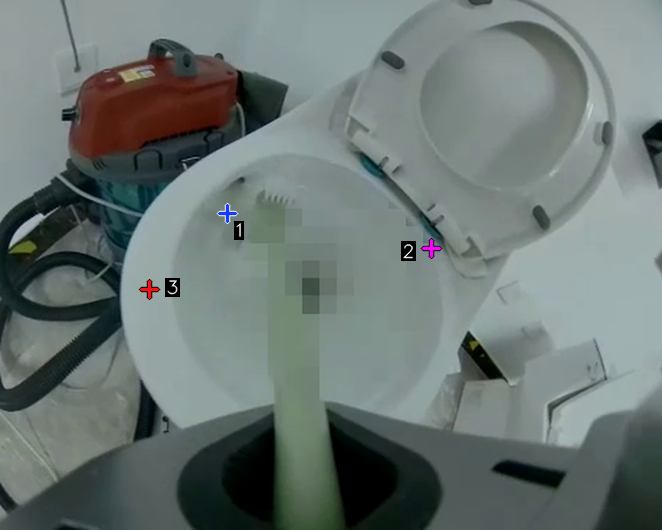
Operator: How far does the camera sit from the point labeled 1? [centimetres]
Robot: 26.6 centimetres
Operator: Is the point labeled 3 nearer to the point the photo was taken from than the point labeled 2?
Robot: yes
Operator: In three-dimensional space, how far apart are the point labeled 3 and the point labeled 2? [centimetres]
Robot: 36.8 centimetres
